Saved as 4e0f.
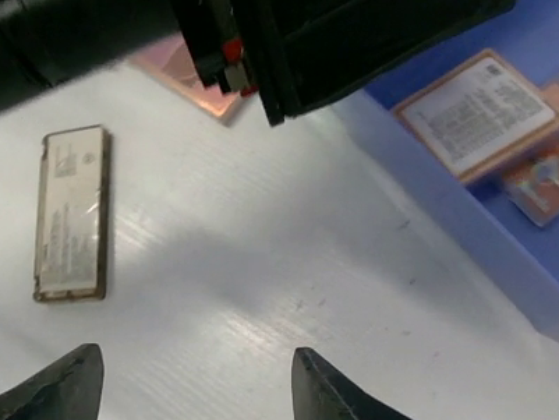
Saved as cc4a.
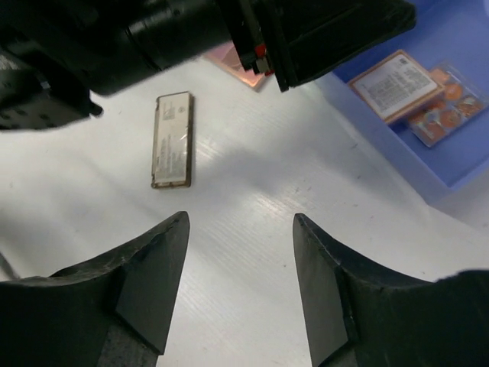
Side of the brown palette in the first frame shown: left.
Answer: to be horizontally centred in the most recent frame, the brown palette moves right.
